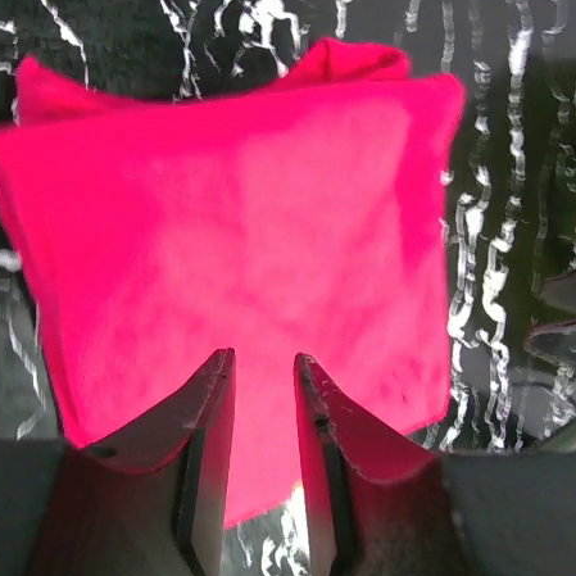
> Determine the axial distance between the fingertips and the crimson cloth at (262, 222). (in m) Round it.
Measured along the approach axis, the fingertips are short of the crimson cloth by 0.09 m.
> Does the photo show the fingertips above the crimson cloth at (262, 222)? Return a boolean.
False.
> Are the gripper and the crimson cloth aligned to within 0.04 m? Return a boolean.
true
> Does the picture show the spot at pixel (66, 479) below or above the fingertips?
In the picture, the spot at pixel (66, 479) is below the fingertips.
